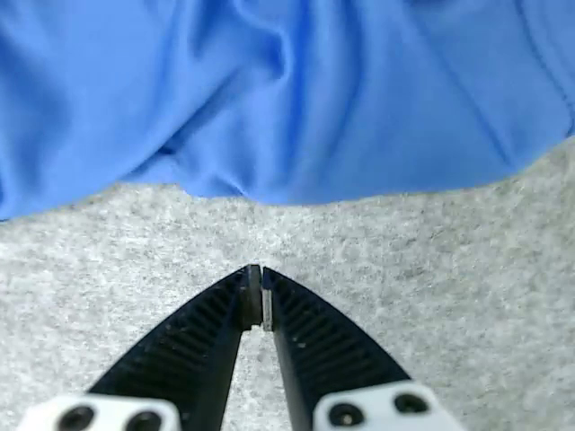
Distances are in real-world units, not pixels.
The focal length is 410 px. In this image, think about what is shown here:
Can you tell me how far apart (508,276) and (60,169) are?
17.5 cm

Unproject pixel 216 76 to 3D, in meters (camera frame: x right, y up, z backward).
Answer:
(-0.020, 0.043, -0.132)

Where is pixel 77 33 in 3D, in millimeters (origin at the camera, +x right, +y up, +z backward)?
(-63, 56, -130)

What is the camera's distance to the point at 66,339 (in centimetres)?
17.9

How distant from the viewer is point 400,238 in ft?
0.52

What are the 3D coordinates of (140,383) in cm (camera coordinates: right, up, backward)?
(-2.7, -3.4, -8.2)

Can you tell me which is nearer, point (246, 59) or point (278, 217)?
point (246, 59)

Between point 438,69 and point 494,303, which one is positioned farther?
point 494,303

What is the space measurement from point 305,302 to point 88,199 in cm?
9.3

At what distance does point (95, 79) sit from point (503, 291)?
0.17 m

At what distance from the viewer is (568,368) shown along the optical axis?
18.2 cm

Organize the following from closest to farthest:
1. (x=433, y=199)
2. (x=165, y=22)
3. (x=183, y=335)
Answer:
1. (x=183, y=335)
2. (x=165, y=22)
3. (x=433, y=199)

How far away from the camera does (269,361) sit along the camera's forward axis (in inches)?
7.15

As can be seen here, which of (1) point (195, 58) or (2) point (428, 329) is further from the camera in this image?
(2) point (428, 329)

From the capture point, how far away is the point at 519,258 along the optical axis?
0.524 ft

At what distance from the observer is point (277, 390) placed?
188 millimetres

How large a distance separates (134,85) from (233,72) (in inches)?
1.31

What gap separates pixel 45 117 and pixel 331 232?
0.11 meters

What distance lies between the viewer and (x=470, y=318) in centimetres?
17.1

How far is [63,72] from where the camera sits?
0.13m

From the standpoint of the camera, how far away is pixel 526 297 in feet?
0.55

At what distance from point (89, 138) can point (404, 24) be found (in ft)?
0.36

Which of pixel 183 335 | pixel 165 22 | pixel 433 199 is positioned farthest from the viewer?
pixel 433 199
